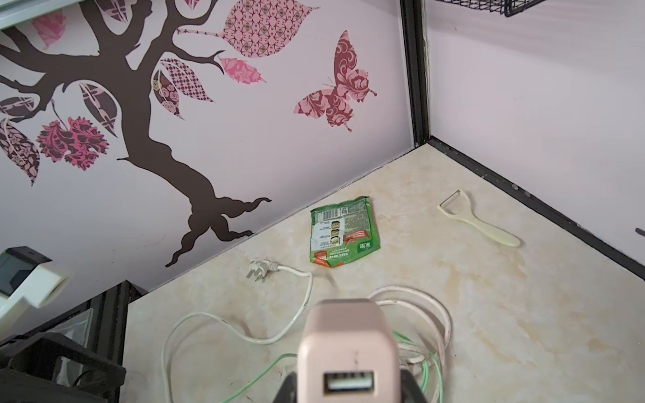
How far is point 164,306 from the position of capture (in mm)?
595

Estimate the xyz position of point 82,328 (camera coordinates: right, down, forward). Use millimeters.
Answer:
(-437, 220, 614)

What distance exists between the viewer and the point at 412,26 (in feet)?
2.063

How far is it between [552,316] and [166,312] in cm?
60.9

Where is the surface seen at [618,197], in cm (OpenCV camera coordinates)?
(41.8, -0.5, 40.9)

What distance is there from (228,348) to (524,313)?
42.8cm

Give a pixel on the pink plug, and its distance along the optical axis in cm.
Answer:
(345,346), 7.4 cm

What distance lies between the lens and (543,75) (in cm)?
44.3

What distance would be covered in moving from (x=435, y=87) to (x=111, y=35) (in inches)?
23.14

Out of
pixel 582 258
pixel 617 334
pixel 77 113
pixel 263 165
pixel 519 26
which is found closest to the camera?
pixel 617 334

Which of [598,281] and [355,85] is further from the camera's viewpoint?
[355,85]

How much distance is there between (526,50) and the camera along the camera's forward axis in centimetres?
45.3

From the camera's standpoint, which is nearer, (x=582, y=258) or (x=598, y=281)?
(x=598, y=281)

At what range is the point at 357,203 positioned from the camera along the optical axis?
0.628 m

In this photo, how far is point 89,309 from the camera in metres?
0.647

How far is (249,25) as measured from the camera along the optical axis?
0.550 m

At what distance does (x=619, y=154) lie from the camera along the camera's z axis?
1.272ft

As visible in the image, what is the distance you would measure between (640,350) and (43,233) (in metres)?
0.892
